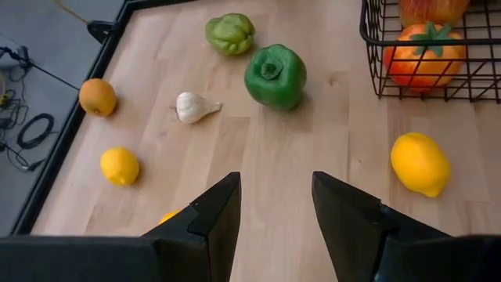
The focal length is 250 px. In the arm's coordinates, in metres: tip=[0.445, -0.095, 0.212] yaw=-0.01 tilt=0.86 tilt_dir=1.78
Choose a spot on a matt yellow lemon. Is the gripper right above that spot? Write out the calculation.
Matt yellow lemon: at (419, 163)
Where the gripper would land: (306, 243)
Gap right in the image ≈ 0.121 m
Gap up in the image ≈ 0.066 m
Image right, in the arm's axes = (cos(yaw), sin(yaw)) = (cos(-0.01), sin(-0.01)) = (1.000, -0.010)
Image up, in the arm's axes = (-sin(yaw), cos(yaw)) = (0.010, 1.000)
Move = gap right × image right + gap up × image up = 0.121 × (1.000, -0.010) + 0.066 × (0.010, 1.000) = (0.122, 0.065) m
Goal = tip + move = (0.445, -0.095) + (0.122, 0.065) = (0.567, -0.030) m
Length of the move = √(0.122² + 0.065²) = 0.138 m
Lined up (within 0.02 m)? 0.138 ≥ 0.02, so no
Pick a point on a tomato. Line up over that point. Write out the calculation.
Tomato: at (428, 31)
Where the gripper would land: (306, 243)
Gap right in the image ≈ 0.162 m
Gap up in the image ≈ 0.211 m
Image right, in the arm's axes = (cos(yaw), sin(yaw)) = (cos(-0.01), sin(-0.01)) = (1.000, -0.010)
Image up, in the arm's axes = (-sin(yaw), cos(yaw)) = (0.010, 1.000)
Move = gap right × image right + gap up × image up = 0.162 × (1.000, -0.010) + 0.211 × (0.010, 1.000) = (0.164, 0.209) m
Goal = tip + move = (0.445, -0.095) + (0.164, 0.209) = (0.609, 0.114) m
Length of the move = √(0.164² + 0.209²) = 0.266 m
Already lined up (within 0.02 m)? 0.266 ≥ 0.02, so no
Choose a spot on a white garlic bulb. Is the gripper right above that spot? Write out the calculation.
White garlic bulb: at (196, 106)
Where the gripper would land: (306, 243)
Gap right in the image ≈ -0.144 m
Gap up in the image ≈ 0.193 m
Image right, in the arm's axes = (cos(yaw), sin(yaw)) = (cos(-0.01), sin(-0.01)) = (1.000, -0.010)
Image up, in the arm's axes = (-sin(yaw), cos(yaw)) = (0.010, 1.000)
Move = gap right × image right + gap up × image up = -0.144 × (1.000, -0.010) + 0.193 × (0.010, 1.000) = (-0.142, 0.194) m
Goal = tip + move = (0.445, -0.095) + (-0.142, 0.194) = (0.303, 0.099) m
Length of the move = √((-0.142)² + 0.194²) = 0.240 m
Lined up (within 0.02 m)? 0.240 ≥ 0.02, so no
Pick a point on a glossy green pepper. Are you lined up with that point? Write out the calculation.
Glossy green pepper: at (275, 73)
Where the gripper would land: (306, 243)
Gap right in the image ≈ -0.015 m
Gap up in the image ≈ 0.189 m
Image right, in the arm's axes = (cos(yaw), sin(yaw)) = (cos(-0.01), sin(-0.01)) = (1.000, -0.010)
Image up, in the arm's axes = (-sin(yaw), cos(yaw)) = (0.010, 1.000)
Move = gap right × image right + gap up × image up = -0.015 × (1.000, -0.010) + 0.189 × (0.010, 1.000) = (-0.013, 0.189) m
Goal = tip + move = (0.445, -0.095) + (-0.013, 0.189) = (0.432, 0.094) m
Length of the move = √((-0.013)² + 0.189²) = 0.189 m
Lined up (within 0.02 m)? 0.189 ≥ 0.02, so no
